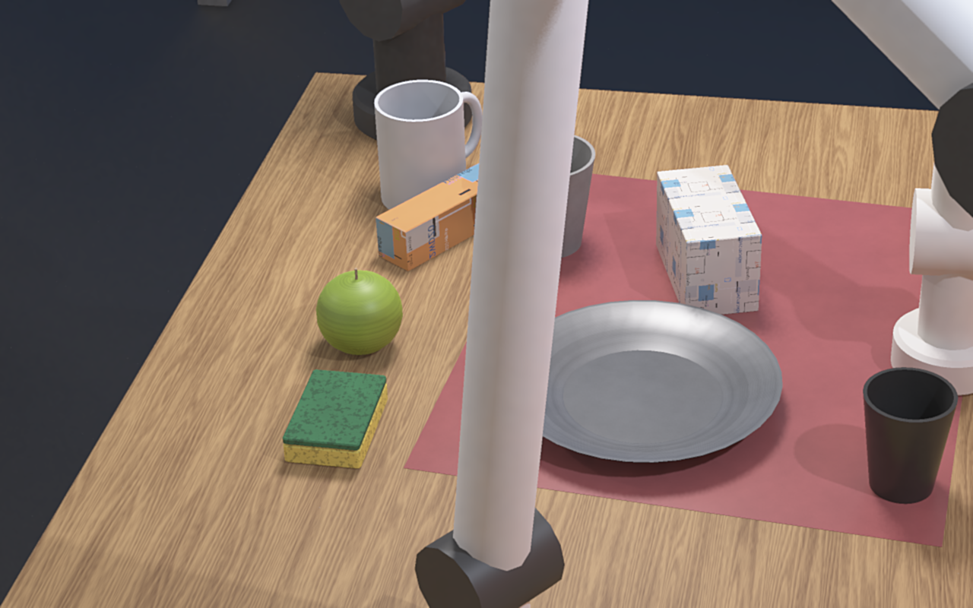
> The box near (x=708, y=239): how much farther than the cup near (x=906, y=431)? In m, please. Leave out the unit.
0.23
> Point (x=314, y=48): how much farther than the sponge near (x=335, y=419)? In m, please. Leave out the unit.
2.42
> The plate near (x=656, y=381): how much farther than point (x=948, y=53)? In m, please. Leave out the unit.
0.78
